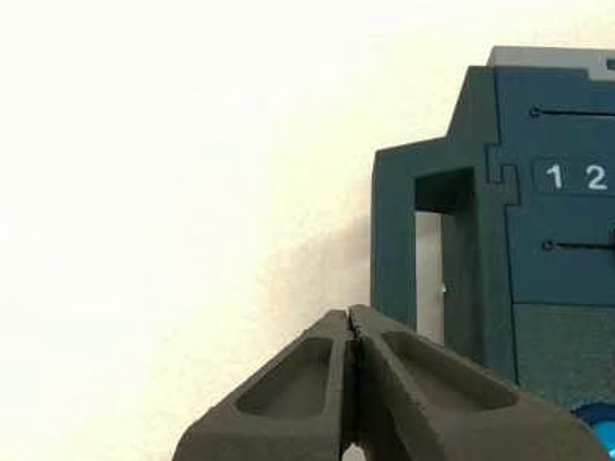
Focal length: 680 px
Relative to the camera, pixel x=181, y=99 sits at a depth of 368 millimeters.
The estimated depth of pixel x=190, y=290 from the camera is 327 millimeters.
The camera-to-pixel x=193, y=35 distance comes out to 383 millimeters.
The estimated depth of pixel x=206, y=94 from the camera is 368 millimeters.
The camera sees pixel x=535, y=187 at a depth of 251 millimeters.
